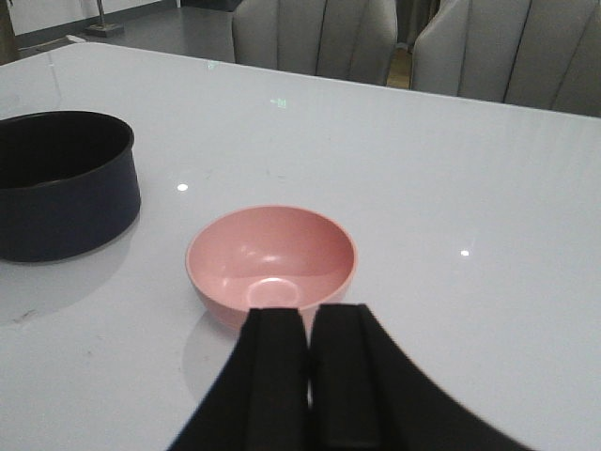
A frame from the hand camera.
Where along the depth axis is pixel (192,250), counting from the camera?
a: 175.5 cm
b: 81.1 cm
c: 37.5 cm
c: 37.5 cm
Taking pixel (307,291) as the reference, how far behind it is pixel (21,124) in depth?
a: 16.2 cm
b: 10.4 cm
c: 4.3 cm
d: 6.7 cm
b: 10.4 cm
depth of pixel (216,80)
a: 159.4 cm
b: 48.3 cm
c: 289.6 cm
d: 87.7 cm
d: 87.7 cm
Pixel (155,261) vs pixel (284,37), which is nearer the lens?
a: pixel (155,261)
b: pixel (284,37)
a: pixel (155,261)
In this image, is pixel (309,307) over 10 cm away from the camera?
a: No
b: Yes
b: Yes
